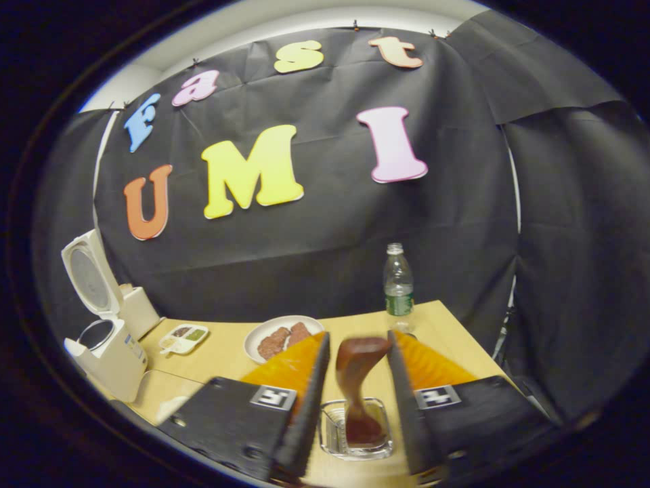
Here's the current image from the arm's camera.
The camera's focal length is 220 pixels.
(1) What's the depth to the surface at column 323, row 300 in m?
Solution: 0.697 m.
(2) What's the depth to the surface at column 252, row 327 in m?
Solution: 0.586 m.
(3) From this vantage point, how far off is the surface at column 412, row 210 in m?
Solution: 0.616 m.
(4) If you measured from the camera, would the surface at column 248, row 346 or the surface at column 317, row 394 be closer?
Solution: The surface at column 317, row 394.
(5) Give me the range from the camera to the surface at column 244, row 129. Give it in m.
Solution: 0.635 m.
